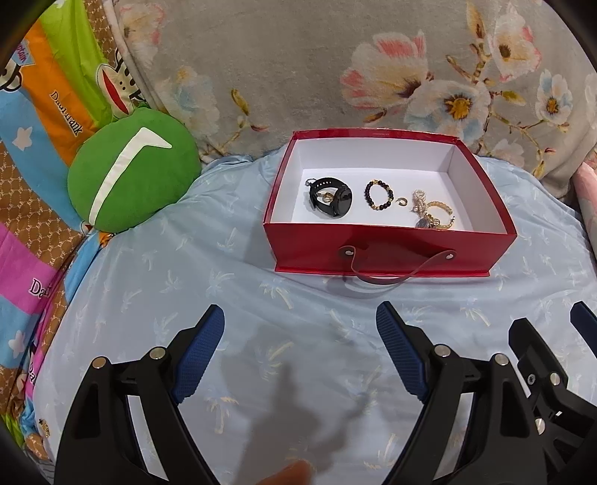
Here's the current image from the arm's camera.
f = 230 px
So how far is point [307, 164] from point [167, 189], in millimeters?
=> 333 mm
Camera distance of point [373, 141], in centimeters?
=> 38.4 cm
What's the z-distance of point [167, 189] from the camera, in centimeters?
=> 47.4 cm
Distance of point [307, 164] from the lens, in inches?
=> 17.7 in
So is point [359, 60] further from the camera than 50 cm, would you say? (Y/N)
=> N
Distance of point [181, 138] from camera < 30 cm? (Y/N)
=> N
